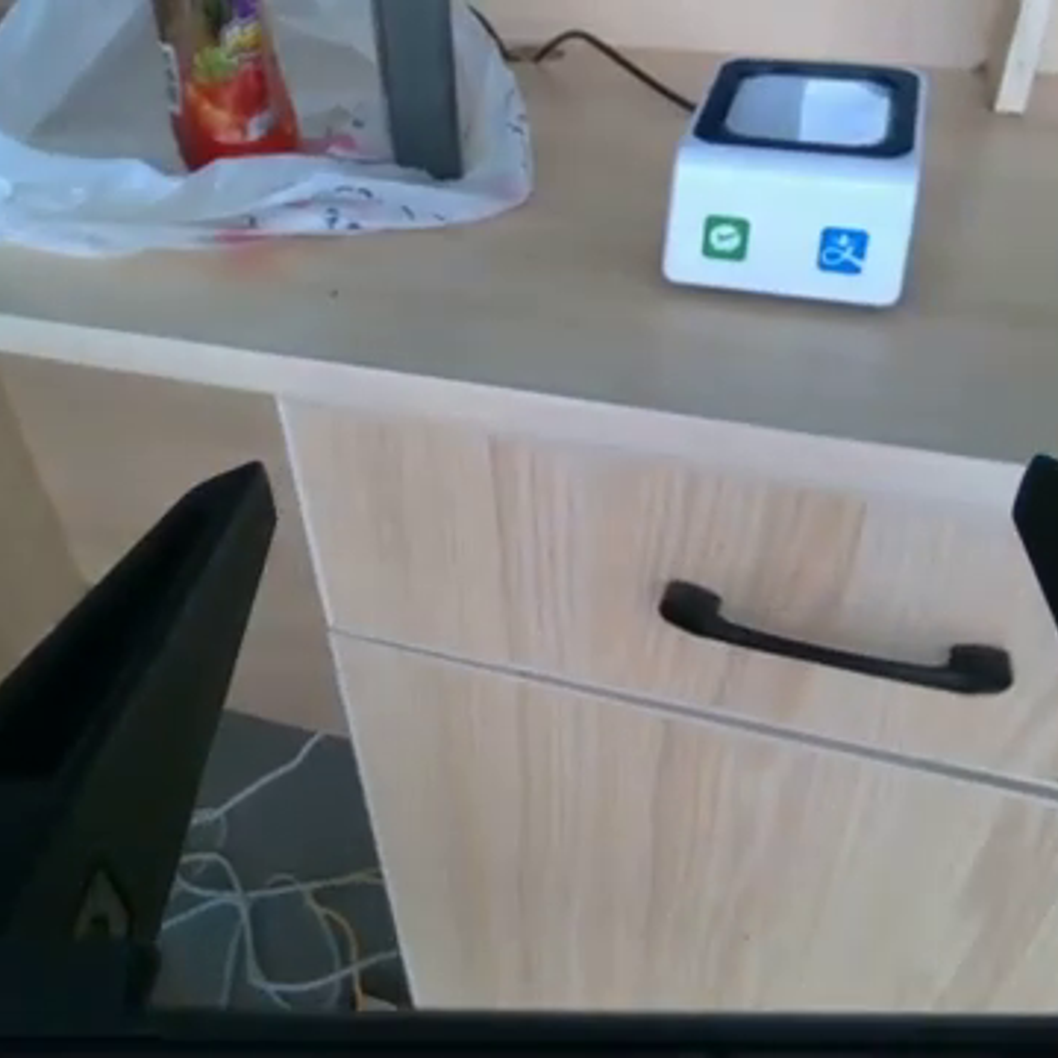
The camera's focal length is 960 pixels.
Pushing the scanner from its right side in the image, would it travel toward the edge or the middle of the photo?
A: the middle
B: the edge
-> A
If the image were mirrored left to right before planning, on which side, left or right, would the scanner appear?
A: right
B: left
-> B
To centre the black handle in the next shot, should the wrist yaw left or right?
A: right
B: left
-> A
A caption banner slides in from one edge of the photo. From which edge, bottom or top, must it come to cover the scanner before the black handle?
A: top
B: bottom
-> A
